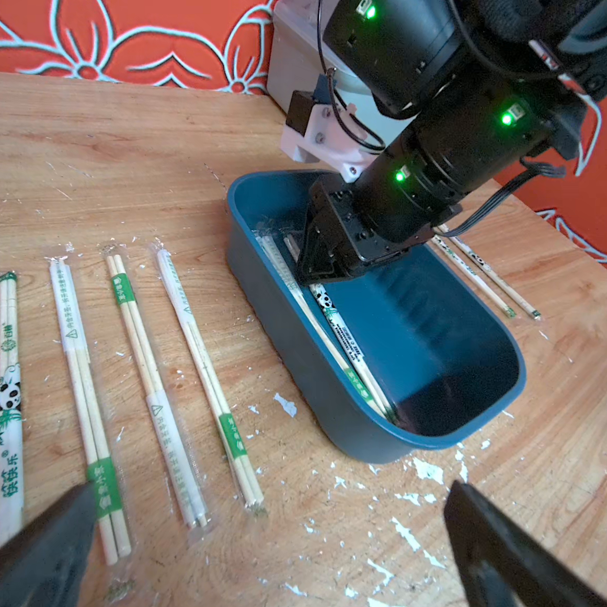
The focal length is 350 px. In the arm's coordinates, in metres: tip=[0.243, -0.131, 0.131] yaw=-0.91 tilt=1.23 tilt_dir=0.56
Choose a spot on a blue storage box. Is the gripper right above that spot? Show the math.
Blue storage box: pixel (444, 357)
Where the gripper would land: (204, 571)
Gap right in the image: about 0.191 m
Gap up in the image: about 0.147 m
Image right, in the arm's axes = (cos(yaw), sin(yaw)) = (cos(-0.91), sin(-0.91)) = (0.614, -0.790)
Image up, in the arm's axes = (-sin(yaw), cos(yaw)) = (0.790, 0.614)
Move = gap right * image right + gap up * image up = 0.191 * (0.614, -0.790) + 0.147 * (0.790, 0.614) = (0.233, -0.061) m
Goal = tip + move = (0.243, -0.131) + (0.233, -0.061) = (0.476, -0.192) m
Distance to move = sqrt(0.233^2 + (-0.061)^2) = 0.241 m
Lined up (within 0.02 m)? 0.241 >= 0.02, so no
